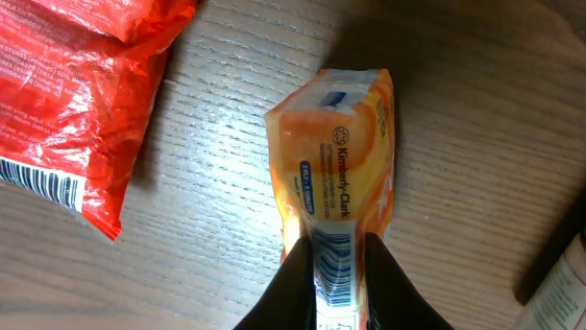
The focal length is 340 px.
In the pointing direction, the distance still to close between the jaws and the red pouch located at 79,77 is 0.026 m.
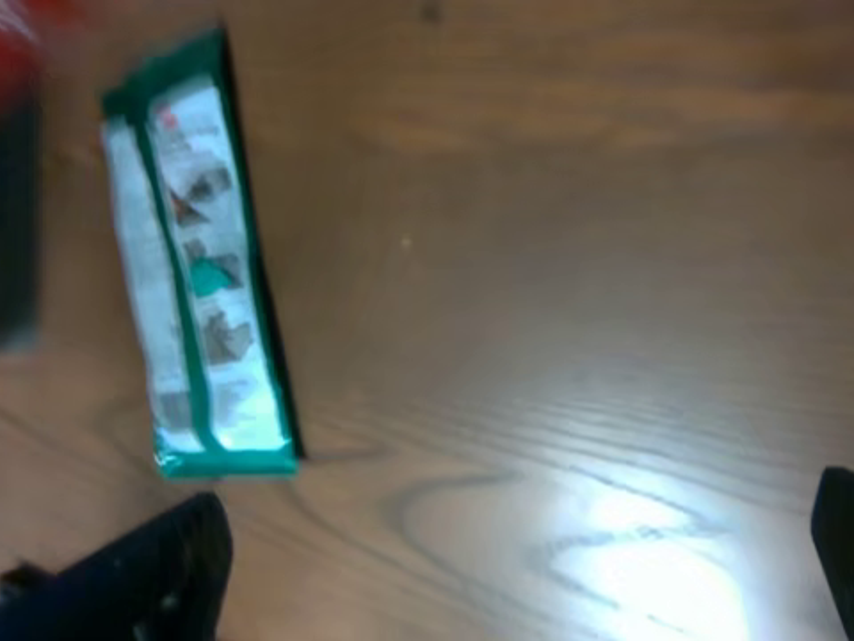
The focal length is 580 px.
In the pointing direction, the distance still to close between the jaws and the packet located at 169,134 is 0.325 m.
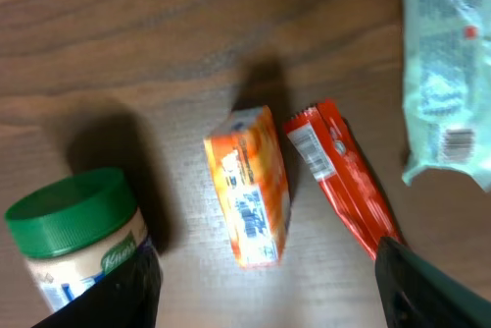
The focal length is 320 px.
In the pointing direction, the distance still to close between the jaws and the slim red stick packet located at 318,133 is 0.107 m.
